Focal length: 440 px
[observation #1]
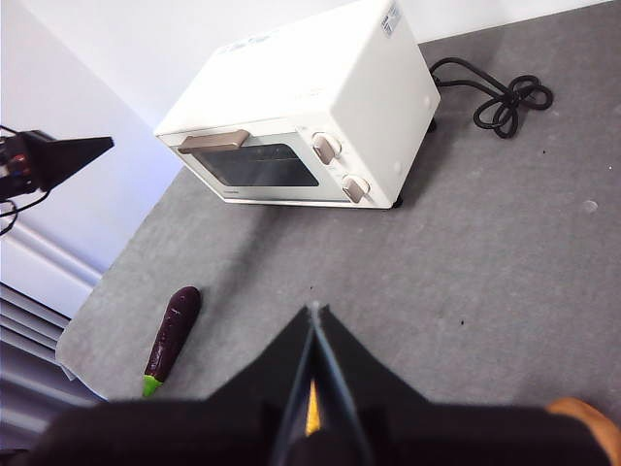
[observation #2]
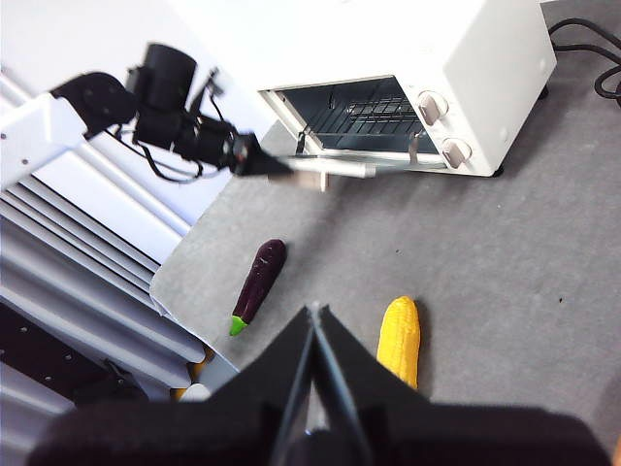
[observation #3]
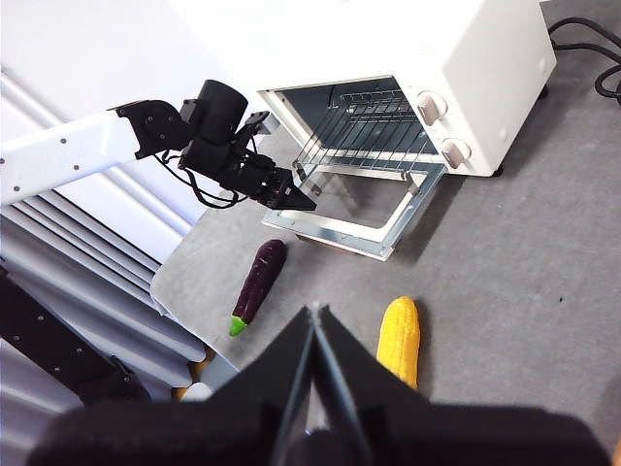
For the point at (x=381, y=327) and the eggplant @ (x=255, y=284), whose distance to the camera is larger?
The eggplant @ (x=255, y=284) sits farther back.
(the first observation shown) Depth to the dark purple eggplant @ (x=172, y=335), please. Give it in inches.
About 25.5 inches.
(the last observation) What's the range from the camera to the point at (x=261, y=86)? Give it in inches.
Estimated at 26.3 inches.
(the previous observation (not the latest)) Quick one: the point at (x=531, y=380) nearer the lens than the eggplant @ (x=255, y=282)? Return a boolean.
True
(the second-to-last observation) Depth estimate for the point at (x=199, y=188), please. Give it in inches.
The depth is 64.7 inches.
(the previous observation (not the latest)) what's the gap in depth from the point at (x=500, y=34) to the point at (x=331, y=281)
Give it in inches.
Approximately 6.1 inches.
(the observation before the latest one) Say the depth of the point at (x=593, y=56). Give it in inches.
I'd say 24.1 inches.
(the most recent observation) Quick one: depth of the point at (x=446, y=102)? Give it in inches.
18.1 inches or so.
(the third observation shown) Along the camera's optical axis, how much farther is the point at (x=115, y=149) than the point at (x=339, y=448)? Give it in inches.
The gap is 15.3 inches.
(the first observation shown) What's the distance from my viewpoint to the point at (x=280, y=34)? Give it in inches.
Roughly 24.9 inches from the viewpoint.
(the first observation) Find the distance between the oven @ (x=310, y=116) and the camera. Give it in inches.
It's 18.2 inches away.
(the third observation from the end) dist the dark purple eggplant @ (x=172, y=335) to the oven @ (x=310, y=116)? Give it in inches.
Somewhere around 15.4 inches.
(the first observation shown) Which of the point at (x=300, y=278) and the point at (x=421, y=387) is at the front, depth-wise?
The point at (x=421, y=387) is the nearer one.
